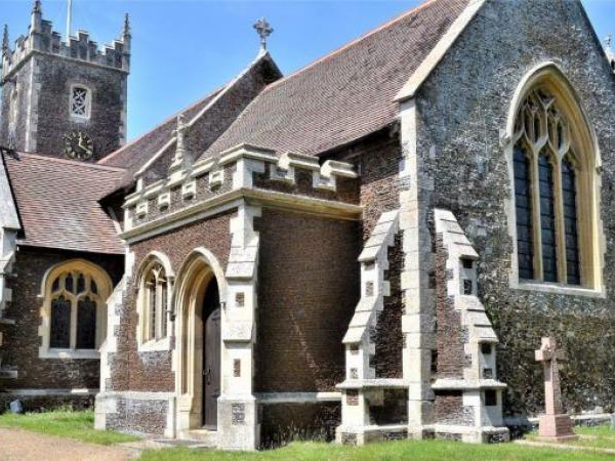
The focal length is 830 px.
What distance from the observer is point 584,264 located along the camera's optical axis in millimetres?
17834

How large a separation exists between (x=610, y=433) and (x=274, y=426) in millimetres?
6105

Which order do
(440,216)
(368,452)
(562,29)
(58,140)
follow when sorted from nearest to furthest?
(368,452) < (440,216) < (562,29) < (58,140)

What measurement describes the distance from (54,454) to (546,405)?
8238mm

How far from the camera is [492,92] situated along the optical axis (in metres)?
16.6

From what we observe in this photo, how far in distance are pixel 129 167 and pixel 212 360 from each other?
13.3 m

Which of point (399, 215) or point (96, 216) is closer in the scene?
point (399, 215)

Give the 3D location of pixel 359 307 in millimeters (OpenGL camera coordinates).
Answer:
(908, -1357, -14592)

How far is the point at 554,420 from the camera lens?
14.1 metres

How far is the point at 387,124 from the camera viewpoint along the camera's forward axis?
15517 millimetres

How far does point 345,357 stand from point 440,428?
6.60 feet

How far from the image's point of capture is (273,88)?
995 inches

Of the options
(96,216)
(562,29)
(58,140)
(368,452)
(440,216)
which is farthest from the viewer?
(58,140)

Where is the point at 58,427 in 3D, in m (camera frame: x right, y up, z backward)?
(-5.18, -4.11, -17.28)

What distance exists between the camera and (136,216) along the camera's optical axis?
59.3 feet

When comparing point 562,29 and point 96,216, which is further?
point 96,216

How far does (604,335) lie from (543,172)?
3.64 metres

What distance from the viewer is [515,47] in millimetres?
17214

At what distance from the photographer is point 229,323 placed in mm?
13898

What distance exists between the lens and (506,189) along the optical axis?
16.5m

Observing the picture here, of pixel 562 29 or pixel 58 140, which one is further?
pixel 58 140

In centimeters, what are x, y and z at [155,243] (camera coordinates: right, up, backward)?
(-317, -27, -1729)

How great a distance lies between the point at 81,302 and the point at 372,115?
10680 millimetres
